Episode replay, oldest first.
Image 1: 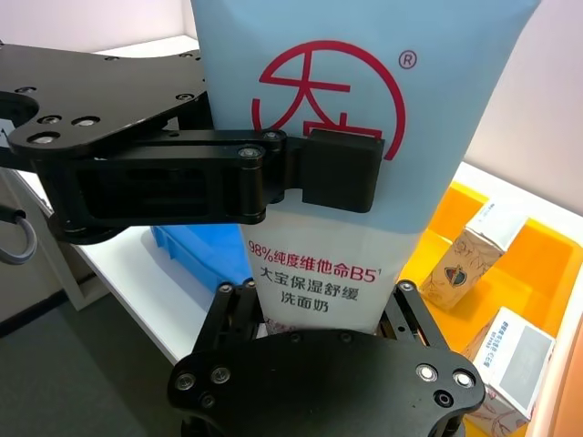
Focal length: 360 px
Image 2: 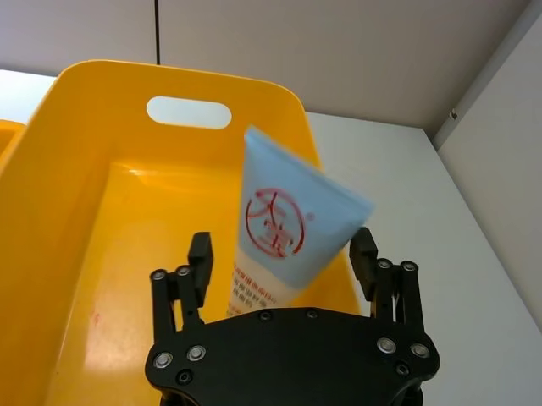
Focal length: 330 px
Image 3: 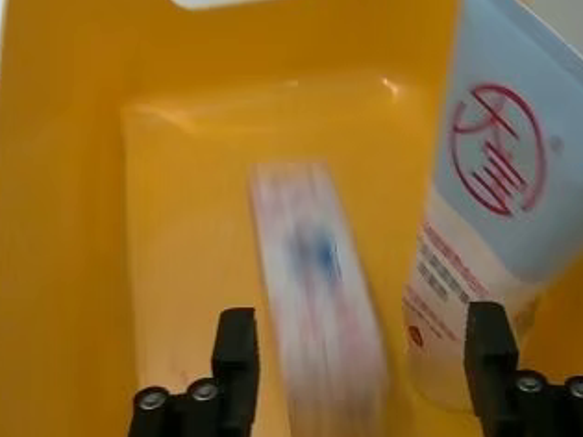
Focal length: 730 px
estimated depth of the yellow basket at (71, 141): 31.8 cm.
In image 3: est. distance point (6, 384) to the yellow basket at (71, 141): 13.7 cm.
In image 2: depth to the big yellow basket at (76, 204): 26.5 cm.
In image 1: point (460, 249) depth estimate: 29.1 cm.
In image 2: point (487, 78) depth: 39.4 cm.
